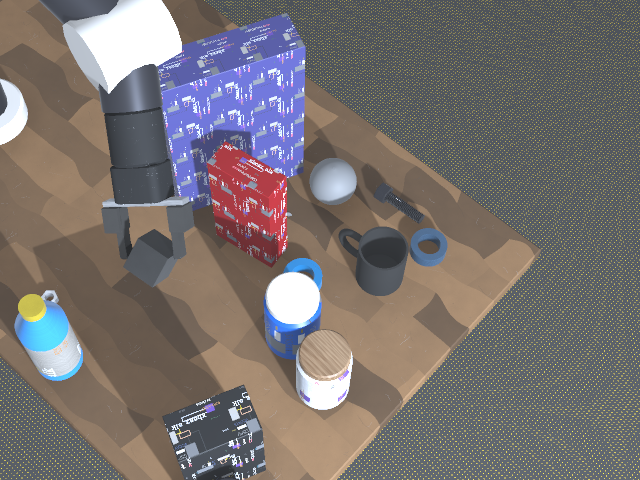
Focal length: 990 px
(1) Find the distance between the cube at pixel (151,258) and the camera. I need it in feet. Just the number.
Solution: 3.4
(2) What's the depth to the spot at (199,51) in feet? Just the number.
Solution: 3.9
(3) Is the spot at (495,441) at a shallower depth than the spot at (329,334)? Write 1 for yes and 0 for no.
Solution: 0
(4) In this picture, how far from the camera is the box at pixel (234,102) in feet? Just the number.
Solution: 4.1
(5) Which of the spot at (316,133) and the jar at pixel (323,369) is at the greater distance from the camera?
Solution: spot at (316,133)
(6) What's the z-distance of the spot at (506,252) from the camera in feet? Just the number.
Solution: 4.6
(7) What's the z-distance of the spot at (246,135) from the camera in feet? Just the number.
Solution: 4.3
